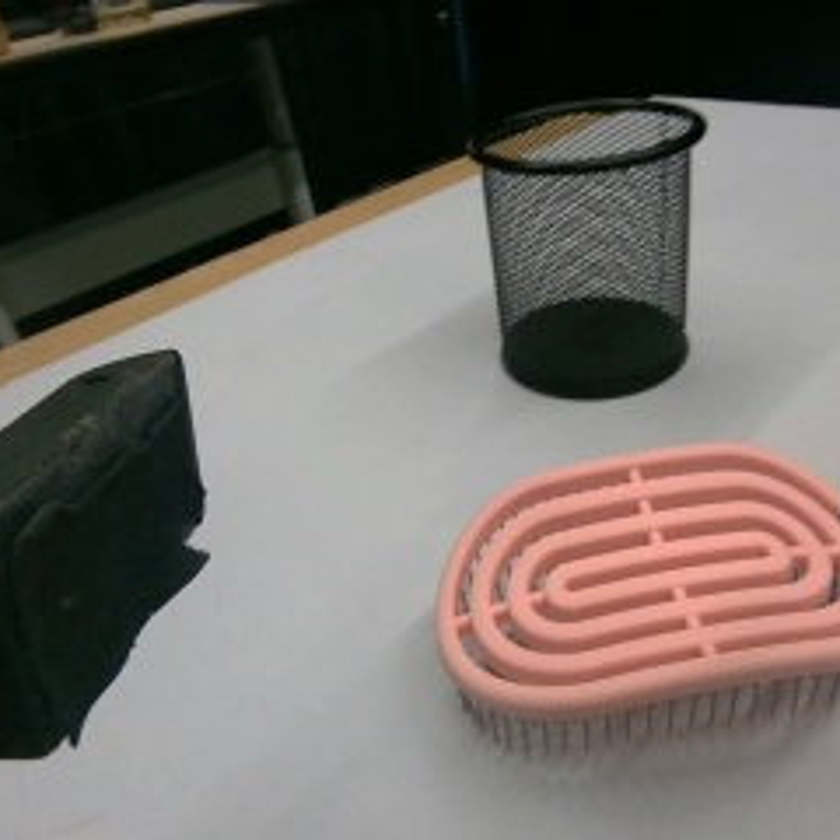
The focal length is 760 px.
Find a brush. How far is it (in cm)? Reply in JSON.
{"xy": [670, 600], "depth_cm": 18.1}
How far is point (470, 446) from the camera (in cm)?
29.7
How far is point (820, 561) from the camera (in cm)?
18.6
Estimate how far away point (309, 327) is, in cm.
40.3
